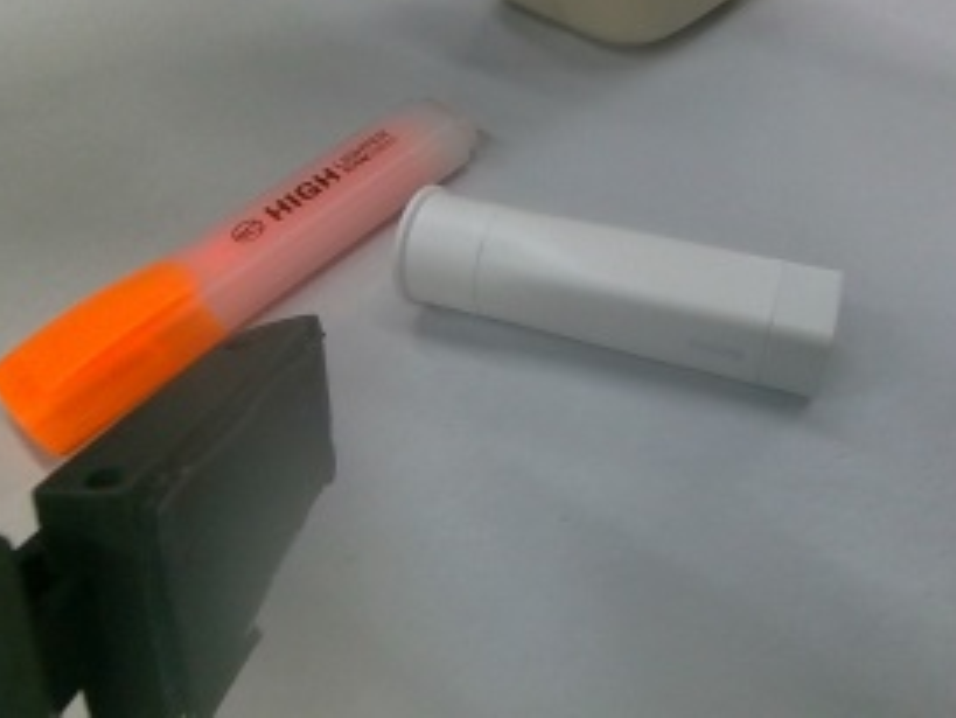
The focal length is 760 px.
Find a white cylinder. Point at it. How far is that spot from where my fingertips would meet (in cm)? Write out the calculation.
Where the fingertips would meet: at (654, 341), depth ≈ 11.2 cm
White cylinder: at (618, 292), depth ≈ 14.6 cm
Ahead = object depth − fingertip depth = 14.6 − 11.2 = 3.4 cm
Right of the fingertips ≈ -0.4 cm
Down from the fingertips ≈ -0.7 cm
Distance = √(ahead² + right² + down²) = √(3.4² + (-0.4)² + (-0.7)²) = 3.5 cm
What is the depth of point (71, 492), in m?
0.058
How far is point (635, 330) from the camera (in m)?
0.149
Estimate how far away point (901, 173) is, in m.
0.193
